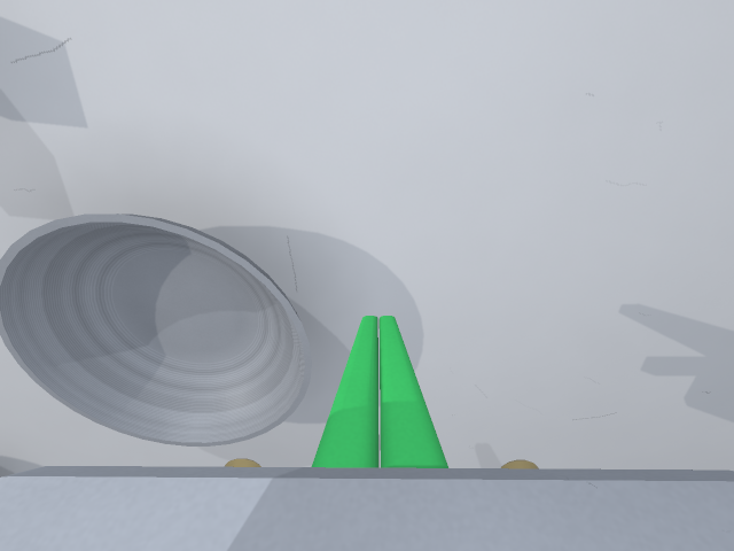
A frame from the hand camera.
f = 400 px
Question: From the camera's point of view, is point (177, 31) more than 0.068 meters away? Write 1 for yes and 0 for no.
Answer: 1

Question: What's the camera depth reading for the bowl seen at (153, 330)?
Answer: 0.196 meters.

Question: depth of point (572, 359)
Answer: 0.208 meters.

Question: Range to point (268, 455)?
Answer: 0.259 meters.

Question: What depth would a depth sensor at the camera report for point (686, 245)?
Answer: 0.170 meters.

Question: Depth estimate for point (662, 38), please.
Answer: 0.129 meters.

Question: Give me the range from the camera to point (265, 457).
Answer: 0.260 meters.

